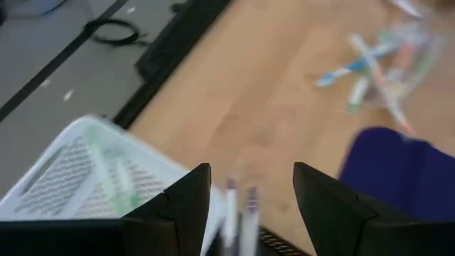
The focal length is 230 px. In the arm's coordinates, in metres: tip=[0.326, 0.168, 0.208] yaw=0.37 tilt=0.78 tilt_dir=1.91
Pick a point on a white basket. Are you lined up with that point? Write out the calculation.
White basket: pixel (57, 193)
Spot straight below the gripper: (235, 206)
Error right in the picture ≈ -0.211 m
Error up in the picture ≈ 0.017 m
Picture right, in the arm's axes = (cos(yaw), sin(yaw)) = (cos(0.37), sin(0.37)) = (0.932, 0.362)
Picture up, in the arm's axes = (-sin(yaw), cos(yaw)) = (-0.362, 0.932)
Move = error right × picture right + error up × picture up = -0.211 × (0.932, 0.362) + 0.017 × (-0.362, 0.932) = (-0.203, -0.061) m
Goal = tip + move = (0.326, 0.168) + (-0.203, -0.061) = (0.123, 0.107) m
Distance to move = √((-0.203)² + (-0.061)²) = 0.212 m
Lined up (within 0.02 m)? 0.212 ≥ 0.02, so no
